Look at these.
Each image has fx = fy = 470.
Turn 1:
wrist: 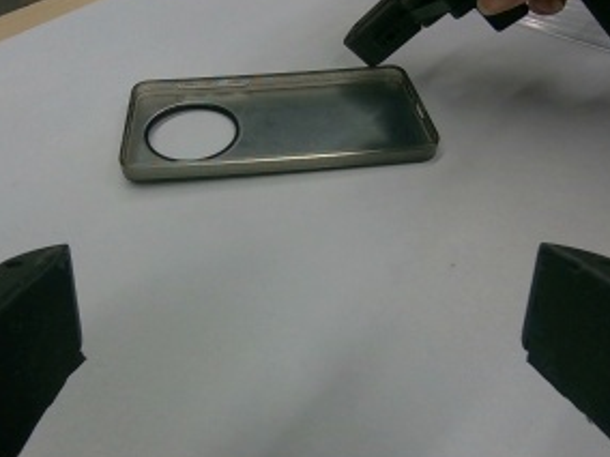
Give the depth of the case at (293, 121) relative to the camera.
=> Close to 26.4 cm.
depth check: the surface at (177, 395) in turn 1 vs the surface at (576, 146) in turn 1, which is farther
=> My answer is the surface at (576, 146) in turn 1.
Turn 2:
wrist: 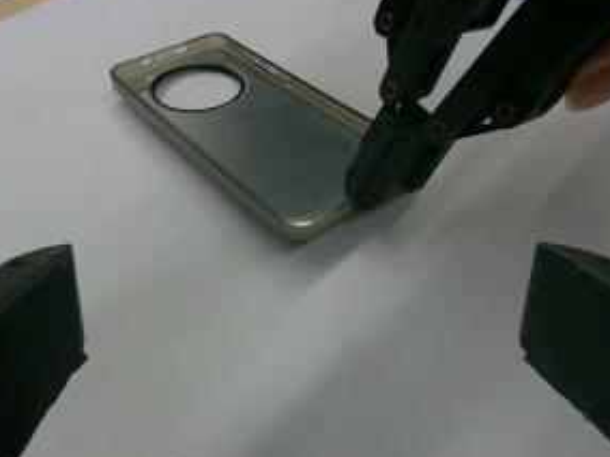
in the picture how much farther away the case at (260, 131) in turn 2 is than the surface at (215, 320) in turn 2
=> By about 6.7 cm.
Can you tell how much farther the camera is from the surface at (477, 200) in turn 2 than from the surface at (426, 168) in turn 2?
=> Something like 4.3 cm.
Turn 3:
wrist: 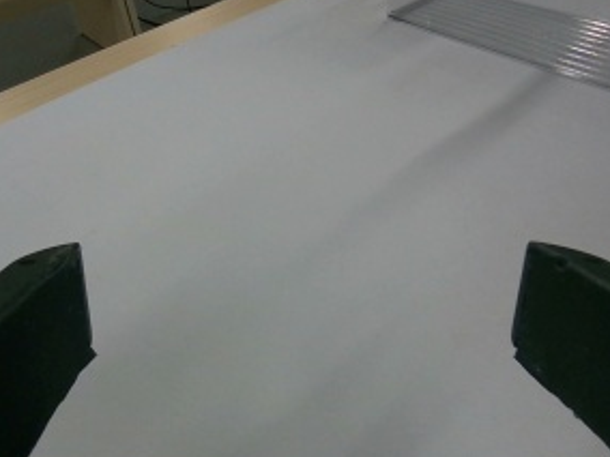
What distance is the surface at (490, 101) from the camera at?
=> Around 33.9 cm.
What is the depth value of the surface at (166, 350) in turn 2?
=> Around 16.8 cm.
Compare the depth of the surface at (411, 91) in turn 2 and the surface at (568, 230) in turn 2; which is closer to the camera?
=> The nearer one is the surface at (411, 91) in turn 2.
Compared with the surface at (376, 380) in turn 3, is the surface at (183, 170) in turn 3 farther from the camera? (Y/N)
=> Y.
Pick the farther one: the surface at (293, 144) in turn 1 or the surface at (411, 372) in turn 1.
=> The surface at (293, 144) in turn 1 is deeper.
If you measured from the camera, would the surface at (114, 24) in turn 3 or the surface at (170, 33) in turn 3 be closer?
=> The surface at (170, 33) in turn 3, I think.
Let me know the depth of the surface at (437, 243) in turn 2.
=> Roughly 20.0 cm from the viewpoint.
